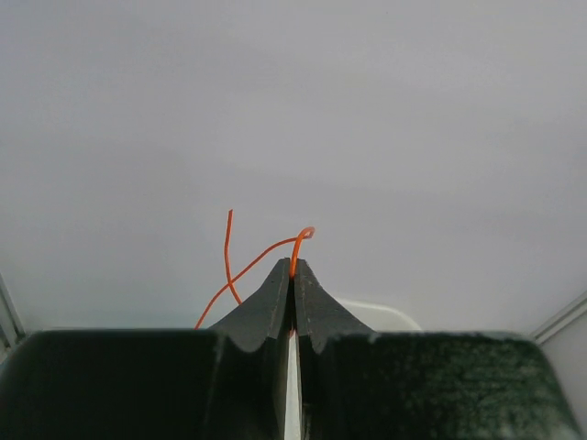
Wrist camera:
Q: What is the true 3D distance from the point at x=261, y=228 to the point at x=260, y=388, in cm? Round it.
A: 50cm
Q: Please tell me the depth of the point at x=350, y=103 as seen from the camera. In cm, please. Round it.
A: 43cm
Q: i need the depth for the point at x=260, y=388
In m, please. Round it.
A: 0.05m
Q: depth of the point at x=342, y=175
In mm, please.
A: 505mm
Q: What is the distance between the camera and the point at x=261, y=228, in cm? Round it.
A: 55cm
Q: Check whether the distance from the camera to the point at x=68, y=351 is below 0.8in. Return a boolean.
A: False
